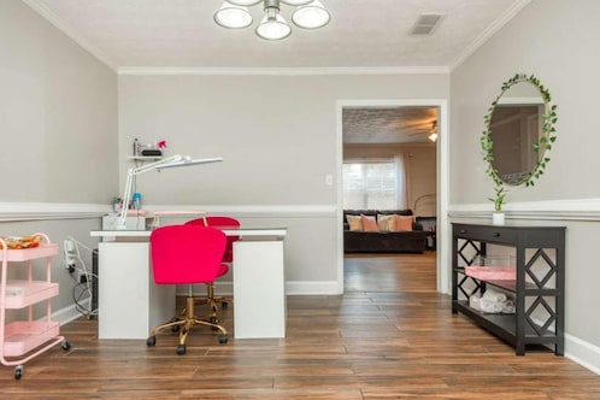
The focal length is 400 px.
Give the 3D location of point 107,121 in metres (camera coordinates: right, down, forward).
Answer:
(-1.92, -0.78, 3.99)

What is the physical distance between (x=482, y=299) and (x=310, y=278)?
1782 mm

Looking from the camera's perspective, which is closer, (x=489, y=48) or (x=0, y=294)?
(x=0, y=294)

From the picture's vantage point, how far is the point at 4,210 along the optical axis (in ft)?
8.15

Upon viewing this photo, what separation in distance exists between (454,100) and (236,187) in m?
2.44

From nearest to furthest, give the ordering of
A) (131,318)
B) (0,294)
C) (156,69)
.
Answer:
(0,294)
(131,318)
(156,69)

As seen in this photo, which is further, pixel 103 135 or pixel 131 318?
pixel 103 135

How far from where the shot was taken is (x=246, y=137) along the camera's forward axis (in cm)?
432

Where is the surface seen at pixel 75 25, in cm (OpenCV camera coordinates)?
(-180, -139, 323)

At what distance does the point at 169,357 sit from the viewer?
7.80 feet

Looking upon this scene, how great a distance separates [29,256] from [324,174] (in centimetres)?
284

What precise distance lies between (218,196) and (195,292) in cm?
108

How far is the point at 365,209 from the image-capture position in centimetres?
992

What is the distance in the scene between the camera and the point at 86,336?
279 centimetres

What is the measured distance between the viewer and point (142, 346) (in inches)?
102

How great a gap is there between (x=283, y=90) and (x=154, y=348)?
288 cm

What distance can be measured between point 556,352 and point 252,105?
340 centimetres

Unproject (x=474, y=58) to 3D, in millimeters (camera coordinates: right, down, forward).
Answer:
(1596, -1295, 3789)

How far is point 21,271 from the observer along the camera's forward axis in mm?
2667

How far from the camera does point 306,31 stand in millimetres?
3407

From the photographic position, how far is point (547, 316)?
265 cm

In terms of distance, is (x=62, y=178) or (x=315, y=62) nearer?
(x=62, y=178)

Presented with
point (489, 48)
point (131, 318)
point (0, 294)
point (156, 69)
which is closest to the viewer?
point (0, 294)
